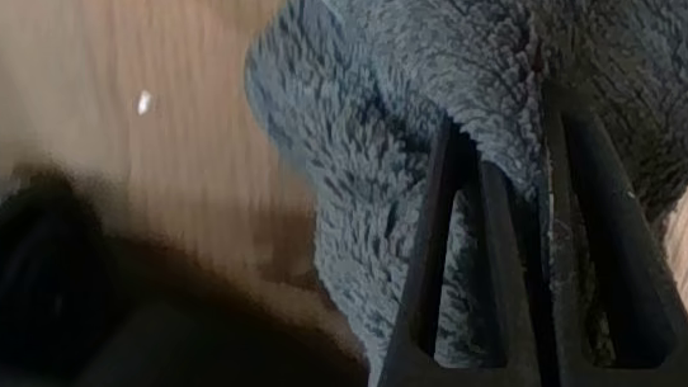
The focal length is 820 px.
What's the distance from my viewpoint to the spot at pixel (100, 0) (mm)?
460 millimetres
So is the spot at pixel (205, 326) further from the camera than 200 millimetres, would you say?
Yep
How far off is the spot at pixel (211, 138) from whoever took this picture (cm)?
50.2 centimetres
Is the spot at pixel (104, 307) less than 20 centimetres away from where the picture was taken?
Nope
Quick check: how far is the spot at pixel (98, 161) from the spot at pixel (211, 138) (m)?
0.083 metres
